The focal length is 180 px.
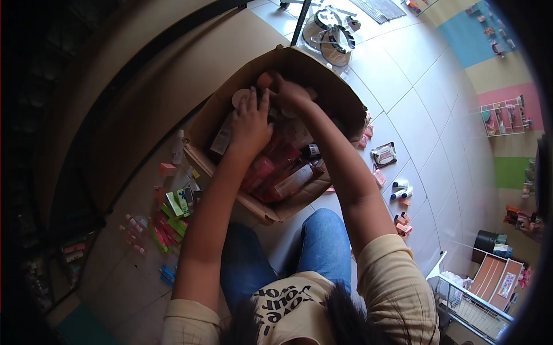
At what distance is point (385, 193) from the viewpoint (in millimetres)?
749

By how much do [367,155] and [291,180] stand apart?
0.468 meters

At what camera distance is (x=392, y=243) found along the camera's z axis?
0.194m

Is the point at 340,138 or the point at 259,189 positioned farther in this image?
the point at 259,189

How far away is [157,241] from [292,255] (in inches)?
23.32

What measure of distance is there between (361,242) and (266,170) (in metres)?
0.278

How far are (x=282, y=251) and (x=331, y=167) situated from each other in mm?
509

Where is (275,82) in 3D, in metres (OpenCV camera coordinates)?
(-0.006, -0.240, 0.395)

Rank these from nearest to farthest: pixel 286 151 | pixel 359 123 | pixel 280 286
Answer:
1. pixel 280 286
2. pixel 359 123
3. pixel 286 151

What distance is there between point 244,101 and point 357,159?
27.0 cm

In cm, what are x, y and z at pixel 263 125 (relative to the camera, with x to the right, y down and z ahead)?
(-3.0, -10.8, 34.8)

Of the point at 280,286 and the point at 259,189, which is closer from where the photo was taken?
the point at 280,286

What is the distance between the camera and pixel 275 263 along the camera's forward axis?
699mm

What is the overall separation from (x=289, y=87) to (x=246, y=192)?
0.286 m

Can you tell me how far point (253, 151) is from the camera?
0.331 metres

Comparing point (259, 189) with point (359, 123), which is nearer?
point (359, 123)

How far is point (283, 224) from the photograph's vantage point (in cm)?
70.8

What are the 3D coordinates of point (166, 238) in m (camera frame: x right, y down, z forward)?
(-0.477, 0.256, 0.621)

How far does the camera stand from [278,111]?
0.433 metres

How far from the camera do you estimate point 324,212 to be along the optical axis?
0.618m

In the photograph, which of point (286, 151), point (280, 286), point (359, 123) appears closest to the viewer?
point (280, 286)

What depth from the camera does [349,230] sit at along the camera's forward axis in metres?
0.279

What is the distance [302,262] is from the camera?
52.8 centimetres
